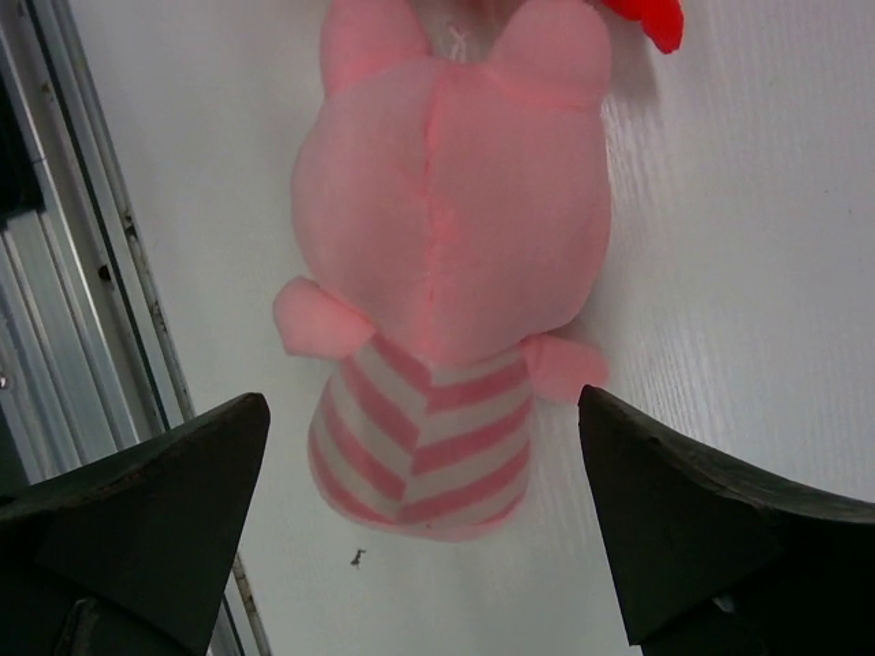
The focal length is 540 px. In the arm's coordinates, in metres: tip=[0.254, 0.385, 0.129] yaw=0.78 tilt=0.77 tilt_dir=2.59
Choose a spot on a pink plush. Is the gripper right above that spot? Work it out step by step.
Pink plush: pixel (451, 192)
Spot straight below the gripper: (444, 379)
Gap right in the picture ≈ 0.005 m
Gap up in the picture ≈ 0.058 m
Picture right, in the arm's axes = (cos(yaw), sin(yaw)) = (cos(0.78), sin(0.78)) = (0.711, 0.703)
Picture up, in the arm's axes = (-sin(yaw), cos(yaw)) = (-0.703, 0.711)
Move = gap right × picture right + gap up × picture up = 0.005 × (0.711, 0.703) + 0.058 × (-0.703, 0.711) = (-0.037, 0.045) m
Target = tip + move = (0.254, 0.385) + (-0.037, 0.045) = (0.217, 0.430) m
Distance to move = √((-0.037)² + 0.045²) = 0.058 m
Lined up (within 0.02 m)? 0.058 ≥ 0.02, so no
